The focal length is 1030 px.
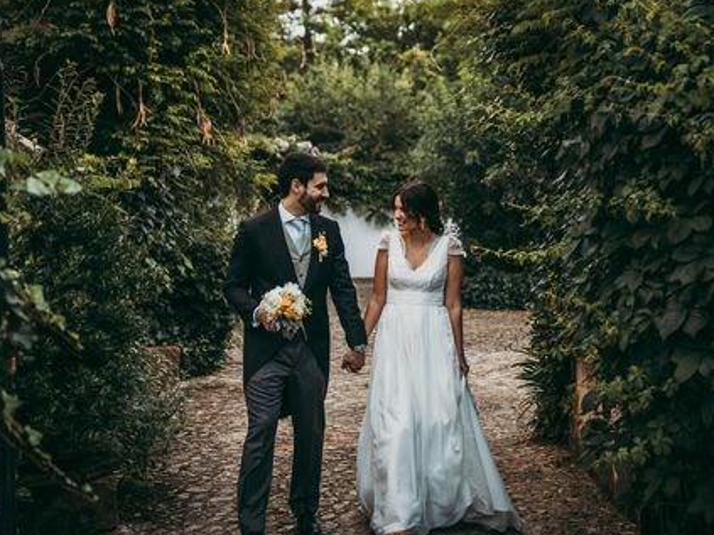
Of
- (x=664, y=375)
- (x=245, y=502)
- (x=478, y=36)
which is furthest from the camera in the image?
(x=478, y=36)

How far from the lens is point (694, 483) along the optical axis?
16.9ft

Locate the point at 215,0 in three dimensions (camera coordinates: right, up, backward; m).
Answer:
(-1.48, 2.79, -10.75)

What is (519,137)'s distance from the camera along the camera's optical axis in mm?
7334

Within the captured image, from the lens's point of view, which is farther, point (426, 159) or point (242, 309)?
point (426, 159)

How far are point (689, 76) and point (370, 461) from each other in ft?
10.4

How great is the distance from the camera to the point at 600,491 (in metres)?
7.04

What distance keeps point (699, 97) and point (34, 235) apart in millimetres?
3986

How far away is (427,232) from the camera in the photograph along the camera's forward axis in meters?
6.71

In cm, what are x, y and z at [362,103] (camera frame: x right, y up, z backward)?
(15, 479, -3011)

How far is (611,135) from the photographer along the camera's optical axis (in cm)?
516

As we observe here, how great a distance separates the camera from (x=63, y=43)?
992cm

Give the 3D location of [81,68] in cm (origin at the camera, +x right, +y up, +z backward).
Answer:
(-270, 195, -1014)

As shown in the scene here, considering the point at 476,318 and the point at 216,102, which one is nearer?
the point at 216,102

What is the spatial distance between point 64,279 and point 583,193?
3117mm

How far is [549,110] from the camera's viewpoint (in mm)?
5583

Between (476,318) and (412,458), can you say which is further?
(476,318)

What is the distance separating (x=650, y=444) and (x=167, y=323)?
711 centimetres

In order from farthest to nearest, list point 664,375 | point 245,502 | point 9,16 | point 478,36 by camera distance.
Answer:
1. point 9,16
2. point 478,36
3. point 245,502
4. point 664,375

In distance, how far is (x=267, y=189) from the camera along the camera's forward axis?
12.9 metres

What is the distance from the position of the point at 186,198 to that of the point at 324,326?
5.51 meters

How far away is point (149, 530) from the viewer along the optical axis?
20.7 ft

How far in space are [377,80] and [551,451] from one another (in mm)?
23083
